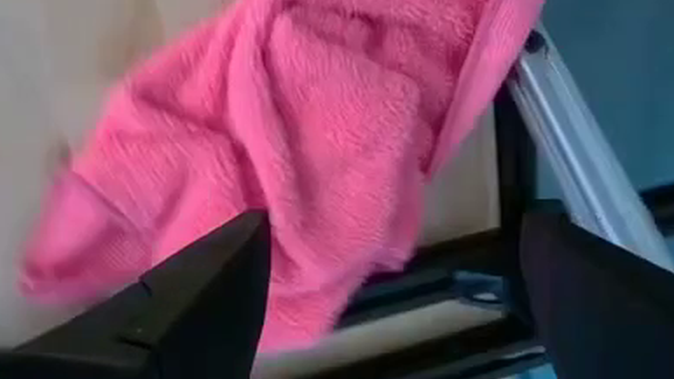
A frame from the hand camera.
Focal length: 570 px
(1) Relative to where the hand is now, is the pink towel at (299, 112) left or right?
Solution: Left, judging by the image.
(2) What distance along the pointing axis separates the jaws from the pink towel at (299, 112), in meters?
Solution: That'd be 0.111 meters.
